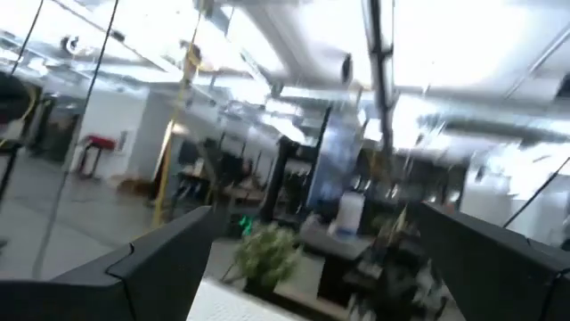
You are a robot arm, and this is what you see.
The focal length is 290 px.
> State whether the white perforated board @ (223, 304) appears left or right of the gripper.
left
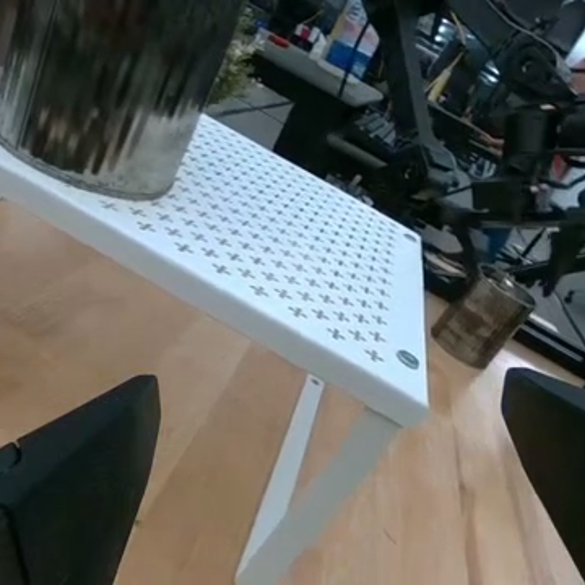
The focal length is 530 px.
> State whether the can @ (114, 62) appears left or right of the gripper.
left
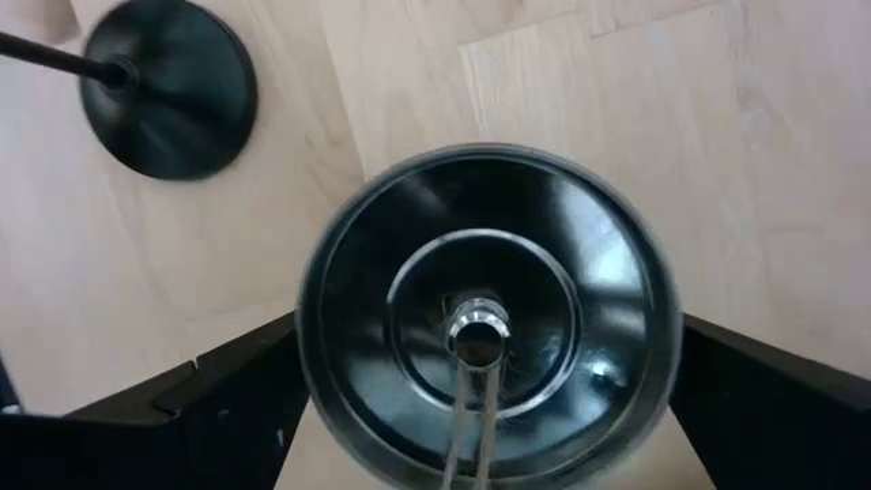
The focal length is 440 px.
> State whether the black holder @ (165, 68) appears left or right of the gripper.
left
